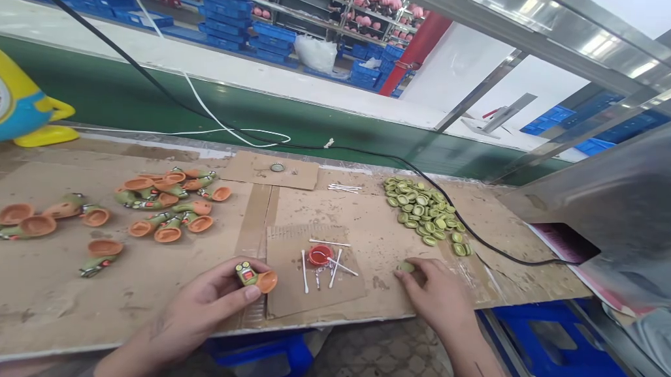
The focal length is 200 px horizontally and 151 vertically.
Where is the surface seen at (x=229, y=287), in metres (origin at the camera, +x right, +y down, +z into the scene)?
(-0.129, 0.159, 0.270)

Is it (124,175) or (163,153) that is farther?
(163,153)

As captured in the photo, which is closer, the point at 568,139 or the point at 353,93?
the point at 568,139

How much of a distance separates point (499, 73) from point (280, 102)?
0.84m

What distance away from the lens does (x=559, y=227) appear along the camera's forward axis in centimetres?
67.1

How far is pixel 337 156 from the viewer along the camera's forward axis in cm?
58.3

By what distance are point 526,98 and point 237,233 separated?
150.7cm

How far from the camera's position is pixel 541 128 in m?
1.74

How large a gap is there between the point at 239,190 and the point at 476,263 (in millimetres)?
542

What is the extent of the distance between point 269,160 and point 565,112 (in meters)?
2.47

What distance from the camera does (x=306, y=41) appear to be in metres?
2.52

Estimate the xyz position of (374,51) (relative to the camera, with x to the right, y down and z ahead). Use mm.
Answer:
(903, -4248, 4344)

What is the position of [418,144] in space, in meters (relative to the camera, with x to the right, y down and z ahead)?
(0.411, -0.293, 0.982)

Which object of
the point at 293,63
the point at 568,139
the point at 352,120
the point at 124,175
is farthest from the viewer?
the point at 293,63

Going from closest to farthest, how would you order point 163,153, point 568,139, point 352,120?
1. point 163,153
2. point 568,139
3. point 352,120

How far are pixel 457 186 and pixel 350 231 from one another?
45.4 centimetres

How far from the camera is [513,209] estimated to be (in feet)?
2.12

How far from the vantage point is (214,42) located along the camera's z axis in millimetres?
2433

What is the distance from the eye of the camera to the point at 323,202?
1.491 feet

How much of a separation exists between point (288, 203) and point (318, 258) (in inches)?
5.75

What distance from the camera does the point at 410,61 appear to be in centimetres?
147.9

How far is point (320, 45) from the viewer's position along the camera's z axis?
263.9 centimetres

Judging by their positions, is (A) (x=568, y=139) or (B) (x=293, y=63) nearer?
(A) (x=568, y=139)
